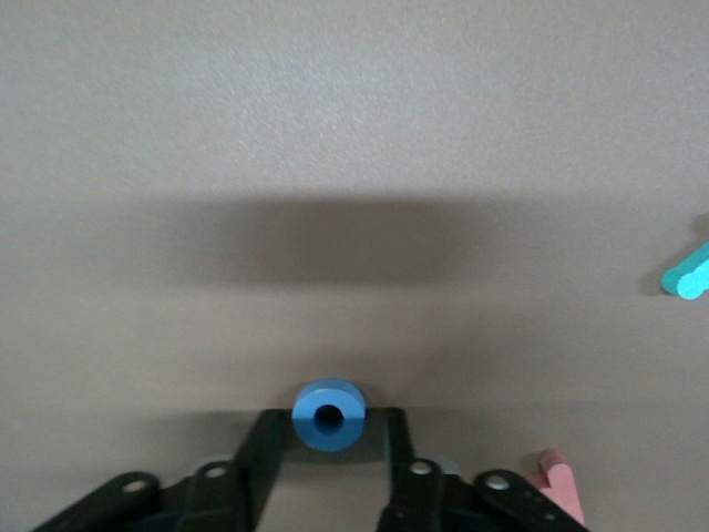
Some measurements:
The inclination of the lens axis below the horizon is 79°.
